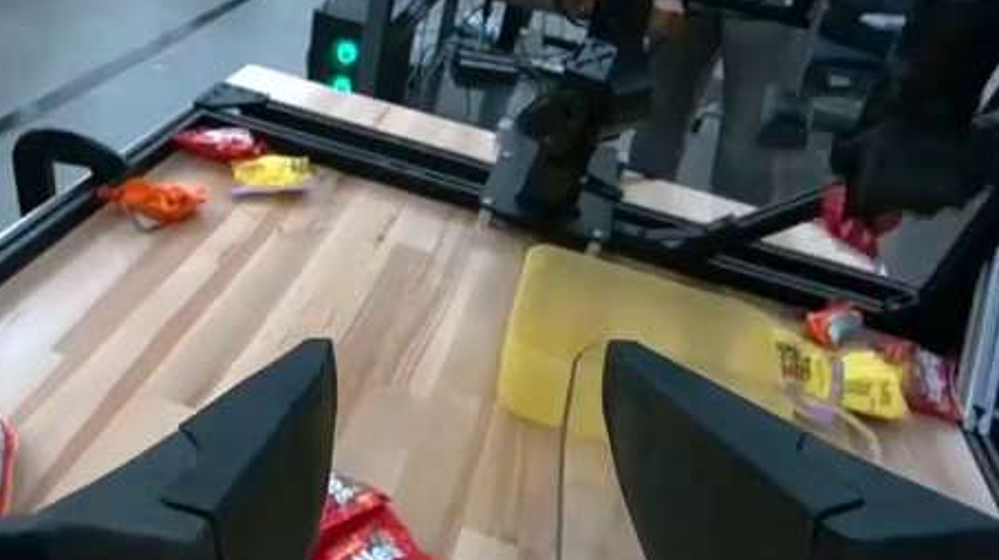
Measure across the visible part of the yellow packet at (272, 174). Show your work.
Real size: about 7.5 cm
Edges: (232, 174), (312, 174)
Size in the image = 312 - 232 = 80 px
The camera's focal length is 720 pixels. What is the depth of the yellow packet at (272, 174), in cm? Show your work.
Distance = focal length * real size / size in the image = 720 * 7.5 / 80 = 67.5 cm
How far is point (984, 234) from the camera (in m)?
0.58
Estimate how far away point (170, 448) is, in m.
0.07
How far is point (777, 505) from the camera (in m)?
0.07
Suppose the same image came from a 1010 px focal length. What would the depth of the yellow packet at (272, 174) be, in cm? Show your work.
Distance = focal length * real size / size in the image = 1010 * 7.5 / 80 = 94.7 cm
